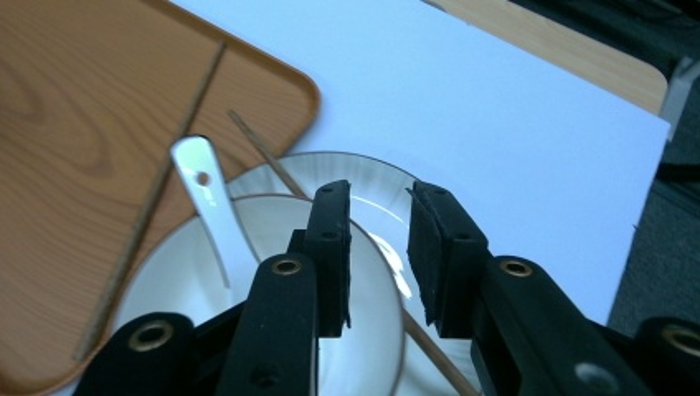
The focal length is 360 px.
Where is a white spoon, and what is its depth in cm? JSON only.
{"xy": [193, 154], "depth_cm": 15.6}
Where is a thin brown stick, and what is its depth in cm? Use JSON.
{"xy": [433, 352], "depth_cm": 19.8}
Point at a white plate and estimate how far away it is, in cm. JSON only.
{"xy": [175, 284], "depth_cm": 15.5}
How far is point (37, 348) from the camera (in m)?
0.194
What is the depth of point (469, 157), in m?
0.271
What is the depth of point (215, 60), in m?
0.295
